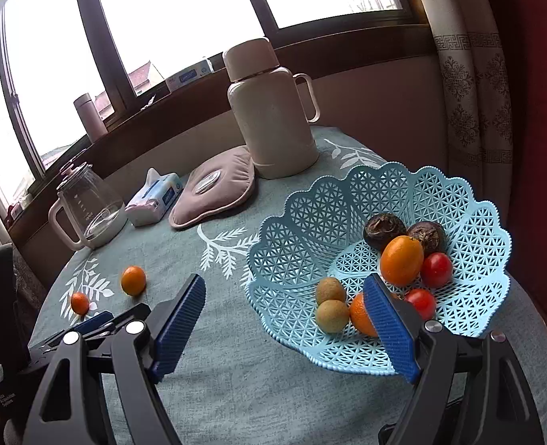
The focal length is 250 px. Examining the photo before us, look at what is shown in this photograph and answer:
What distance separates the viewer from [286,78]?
34.9 cm

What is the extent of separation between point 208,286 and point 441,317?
0.242m

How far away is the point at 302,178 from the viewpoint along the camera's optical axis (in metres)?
0.388

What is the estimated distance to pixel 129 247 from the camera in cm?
41.4

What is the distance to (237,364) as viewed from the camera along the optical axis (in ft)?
0.612

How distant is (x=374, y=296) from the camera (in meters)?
0.104

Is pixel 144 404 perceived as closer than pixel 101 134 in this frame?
Yes

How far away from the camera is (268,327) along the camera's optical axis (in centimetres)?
14.4

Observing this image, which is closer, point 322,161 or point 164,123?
point 322,161

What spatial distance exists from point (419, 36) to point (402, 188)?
70.3 cm

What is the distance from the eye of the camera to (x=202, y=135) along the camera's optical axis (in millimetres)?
628

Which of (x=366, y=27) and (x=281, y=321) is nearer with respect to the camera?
(x=281, y=321)

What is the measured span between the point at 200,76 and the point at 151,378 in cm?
66.3

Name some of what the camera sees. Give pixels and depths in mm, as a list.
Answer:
- light blue lattice basket [309, 207]: 260 mm

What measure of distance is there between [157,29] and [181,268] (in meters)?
0.768

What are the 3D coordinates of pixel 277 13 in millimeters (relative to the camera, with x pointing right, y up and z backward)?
(6, 651, -563)

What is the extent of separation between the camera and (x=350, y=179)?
0.260 meters

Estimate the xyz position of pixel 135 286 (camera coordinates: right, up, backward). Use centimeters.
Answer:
(-19.5, -9.2, -30.0)
